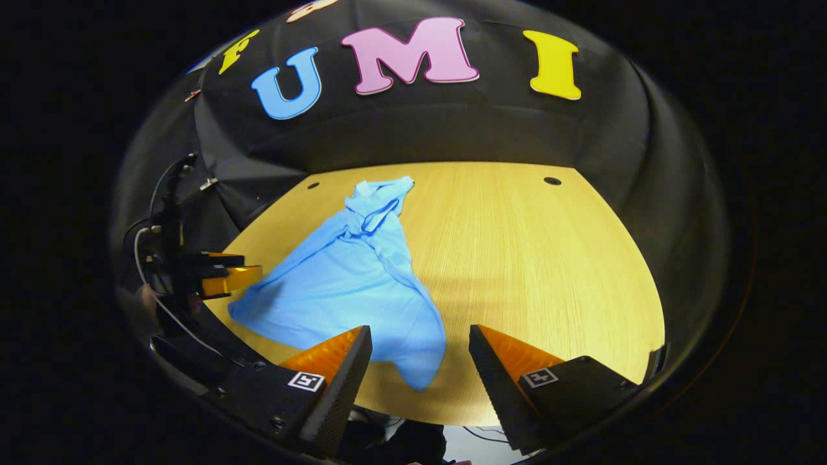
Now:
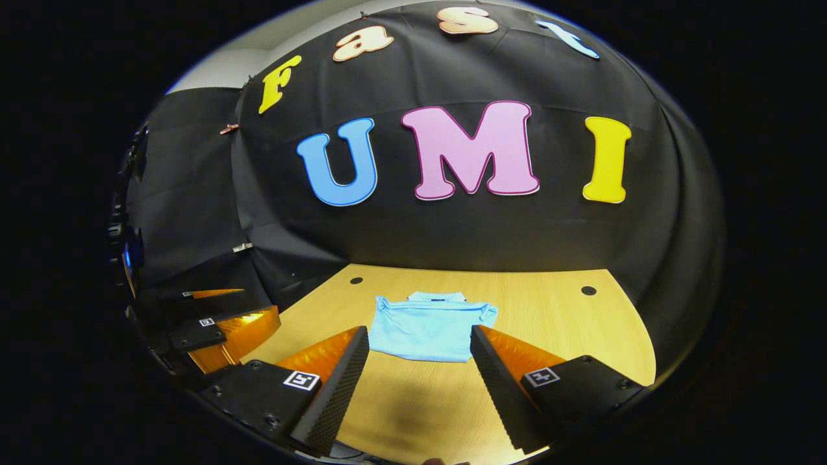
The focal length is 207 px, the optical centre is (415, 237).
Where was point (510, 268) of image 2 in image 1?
[462, 157]
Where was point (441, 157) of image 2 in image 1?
[377, 59]
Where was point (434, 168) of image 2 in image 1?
[372, 68]
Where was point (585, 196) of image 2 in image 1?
[533, 87]
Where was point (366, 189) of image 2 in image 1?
[312, 97]
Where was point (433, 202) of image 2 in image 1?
[374, 95]
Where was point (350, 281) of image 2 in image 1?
[307, 188]
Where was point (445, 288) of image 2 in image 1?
[394, 177]
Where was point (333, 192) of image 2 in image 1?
[283, 107]
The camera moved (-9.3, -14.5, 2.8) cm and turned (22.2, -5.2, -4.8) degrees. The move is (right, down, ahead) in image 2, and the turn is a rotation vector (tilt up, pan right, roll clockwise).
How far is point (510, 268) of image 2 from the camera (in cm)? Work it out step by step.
Match in image 1: (462, 157)
Lens distortion: too large to triangulate
Estimated depth ≈ 64.6 cm
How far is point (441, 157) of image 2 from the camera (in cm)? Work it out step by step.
Match in image 1: (377, 59)
Lens distortion: too large to triangulate
Estimated depth ≈ 54.2 cm
